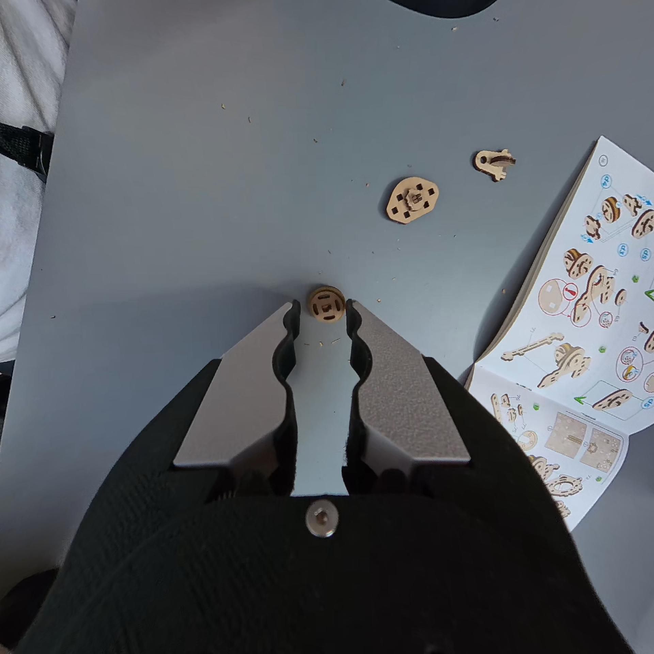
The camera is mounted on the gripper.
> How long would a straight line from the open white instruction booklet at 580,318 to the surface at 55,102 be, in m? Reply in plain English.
Straight-line distance, the open white instruction booklet at 580,318 to the surface at 55,102: 0.334 m.
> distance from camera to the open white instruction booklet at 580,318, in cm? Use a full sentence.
The open white instruction booklet at 580,318 has a depth from the camera of 17.1 cm.
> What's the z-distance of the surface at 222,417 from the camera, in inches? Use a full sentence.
The surface at 222,417 appears at a camera distance of 2.9 in.
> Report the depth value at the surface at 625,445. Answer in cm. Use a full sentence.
The camera sees the surface at 625,445 at a depth of 20.2 cm.
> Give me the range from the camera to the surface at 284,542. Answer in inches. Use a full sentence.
The range from the camera to the surface at 284,542 is 1.9 in.
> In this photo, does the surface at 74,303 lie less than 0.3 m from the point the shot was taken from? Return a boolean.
True
